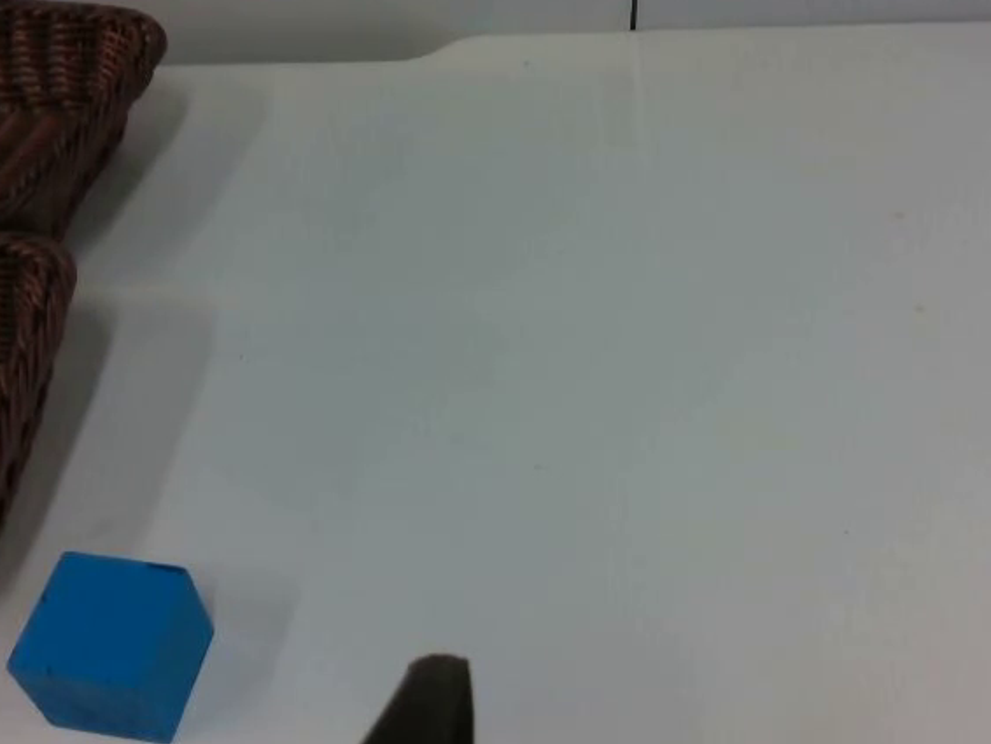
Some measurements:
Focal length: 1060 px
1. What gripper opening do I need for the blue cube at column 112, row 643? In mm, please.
around 64 millimeters
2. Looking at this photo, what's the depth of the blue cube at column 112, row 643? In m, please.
around 0.384 meters
